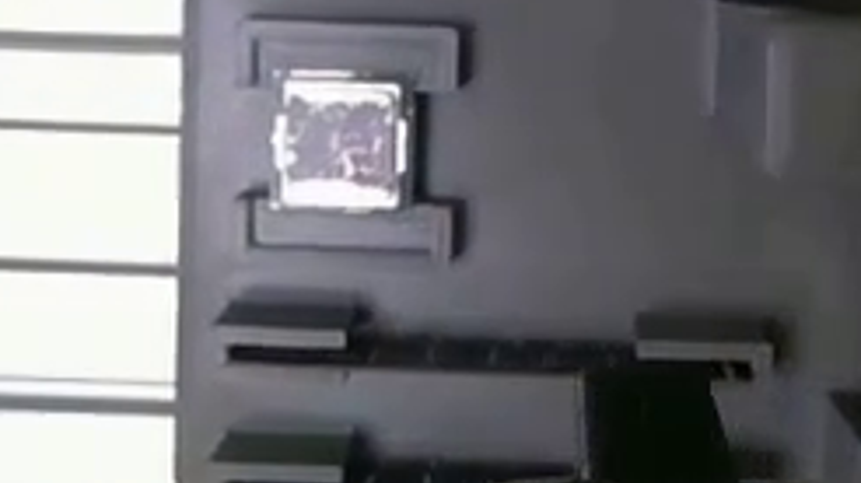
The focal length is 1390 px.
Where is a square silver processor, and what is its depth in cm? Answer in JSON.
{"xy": [337, 120], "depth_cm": 35.7}
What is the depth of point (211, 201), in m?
0.367
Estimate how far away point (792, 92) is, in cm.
23.4
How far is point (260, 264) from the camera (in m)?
0.366
